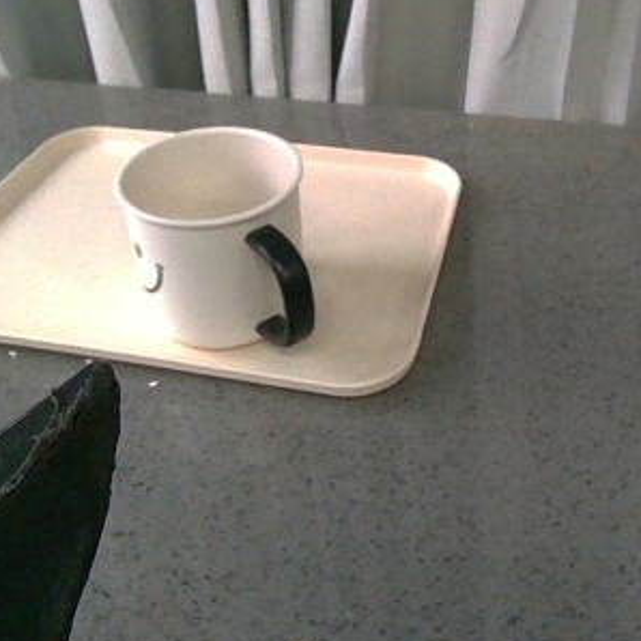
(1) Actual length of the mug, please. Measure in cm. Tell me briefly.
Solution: It measures roughly 12.0 centimetres.
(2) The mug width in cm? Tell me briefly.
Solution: The mug: about 8.2 centimetres.
